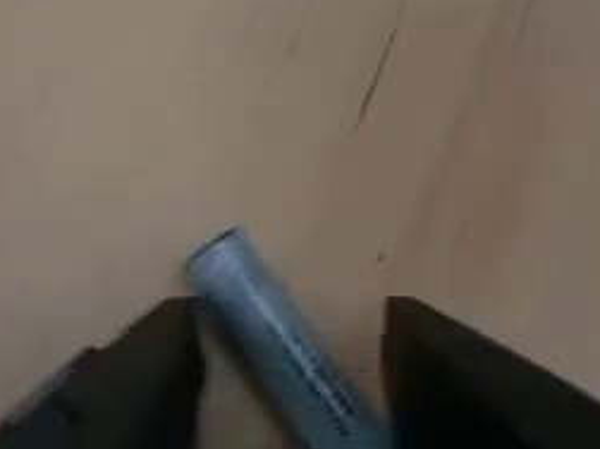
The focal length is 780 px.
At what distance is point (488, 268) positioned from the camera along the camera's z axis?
11.1 cm

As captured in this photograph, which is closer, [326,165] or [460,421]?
[460,421]

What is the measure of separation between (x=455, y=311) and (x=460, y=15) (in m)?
0.046

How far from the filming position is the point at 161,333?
0.089 m

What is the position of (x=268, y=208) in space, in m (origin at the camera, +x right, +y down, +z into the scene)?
(-0.004, -0.002, 0.105)

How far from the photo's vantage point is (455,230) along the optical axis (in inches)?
4.37

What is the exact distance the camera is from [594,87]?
0.123 metres

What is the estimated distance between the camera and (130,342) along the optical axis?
0.283 ft

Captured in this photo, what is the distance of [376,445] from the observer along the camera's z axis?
0.095 m

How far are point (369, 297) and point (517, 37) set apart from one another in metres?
0.050

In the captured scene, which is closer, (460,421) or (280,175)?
(460,421)

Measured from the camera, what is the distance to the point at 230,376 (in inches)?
3.75

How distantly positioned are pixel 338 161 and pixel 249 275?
24 millimetres

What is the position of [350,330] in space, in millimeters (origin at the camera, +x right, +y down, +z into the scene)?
(6, 14, 101)

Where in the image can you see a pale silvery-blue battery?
(290,368)

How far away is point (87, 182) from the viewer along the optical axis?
100 mm

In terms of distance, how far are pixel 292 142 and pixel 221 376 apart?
34mm
